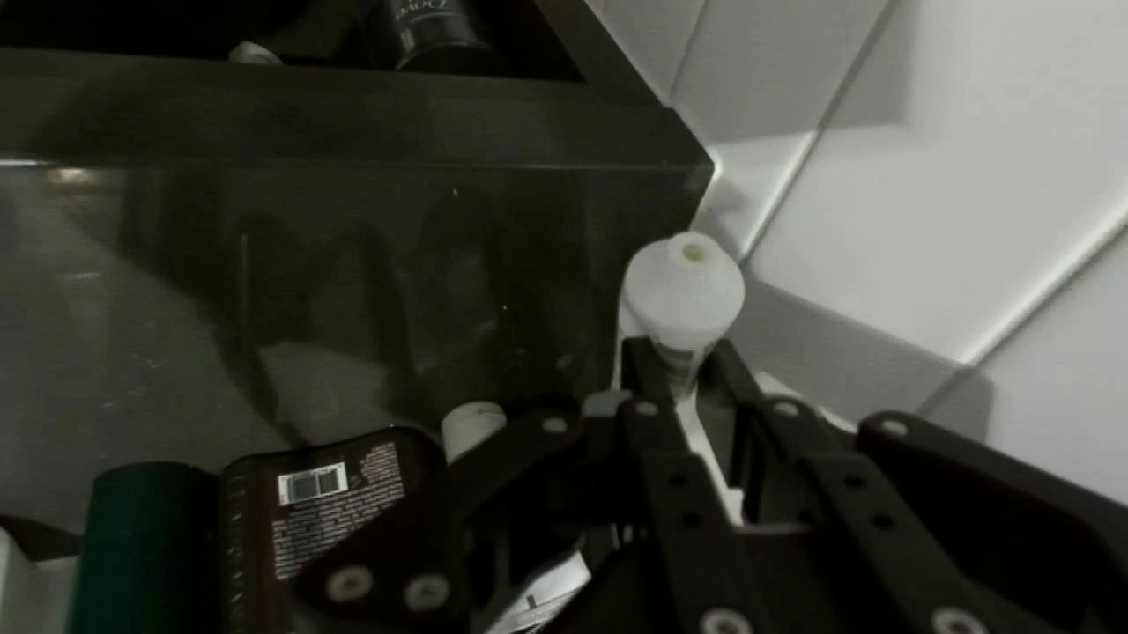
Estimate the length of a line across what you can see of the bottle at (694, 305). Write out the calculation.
True size ≈ 2.5 cm
Opposite edges: (646, 331), (743, 281)
Size in pixels = √((743 − 646)² + (331 − 281)²) = 109 px
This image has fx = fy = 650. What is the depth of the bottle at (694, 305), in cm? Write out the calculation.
Distance = focal length × true size ÷ size in pixels = 650 × 2.5 ÷ 109 = 14.9 cm
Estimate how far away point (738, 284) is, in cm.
14.9
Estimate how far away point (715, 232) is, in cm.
22.6
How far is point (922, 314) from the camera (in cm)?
15.3
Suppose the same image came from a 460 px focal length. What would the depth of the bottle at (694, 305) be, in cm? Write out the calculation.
Distance = focal length × true size ÷ size in pixels = 460 × 2.5 ÷ 109 = 10.6 cm
